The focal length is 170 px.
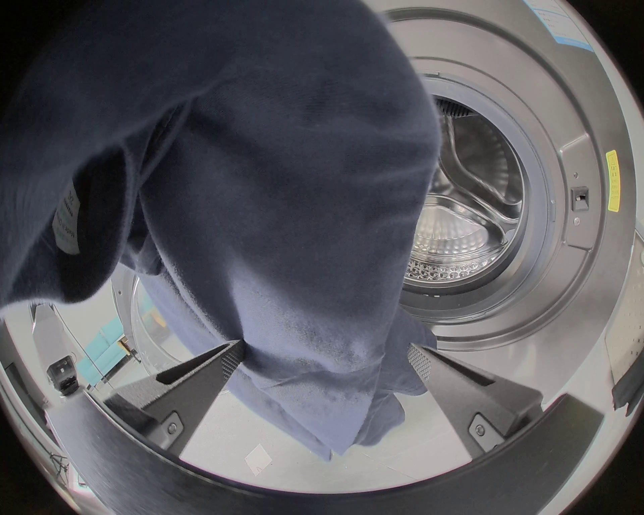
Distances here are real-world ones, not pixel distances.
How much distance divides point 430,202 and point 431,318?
0.32 meters

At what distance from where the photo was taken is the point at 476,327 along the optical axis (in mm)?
188

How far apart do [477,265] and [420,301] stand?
0.712 feet

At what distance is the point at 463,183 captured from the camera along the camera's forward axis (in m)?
0.32

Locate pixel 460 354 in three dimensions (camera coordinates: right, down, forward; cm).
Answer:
(23.4, 16.6, 22.5)

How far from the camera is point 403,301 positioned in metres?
0.28

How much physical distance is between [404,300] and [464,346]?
12.9 centimetres

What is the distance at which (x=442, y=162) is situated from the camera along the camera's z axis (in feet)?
1.06

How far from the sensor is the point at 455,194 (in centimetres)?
35.0

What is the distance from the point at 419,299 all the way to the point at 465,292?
0.08m

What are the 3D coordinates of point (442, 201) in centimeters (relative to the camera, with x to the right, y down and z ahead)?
(30.7, -14.5, 38.1)

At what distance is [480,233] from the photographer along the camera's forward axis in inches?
13.67

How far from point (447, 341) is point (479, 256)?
9.53 inches

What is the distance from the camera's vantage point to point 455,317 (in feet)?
0.68

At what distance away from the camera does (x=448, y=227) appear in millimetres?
393

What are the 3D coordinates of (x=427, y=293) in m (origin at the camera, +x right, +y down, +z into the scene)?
(0.186, 0.064, 0.277)

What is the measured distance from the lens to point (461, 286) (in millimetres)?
236
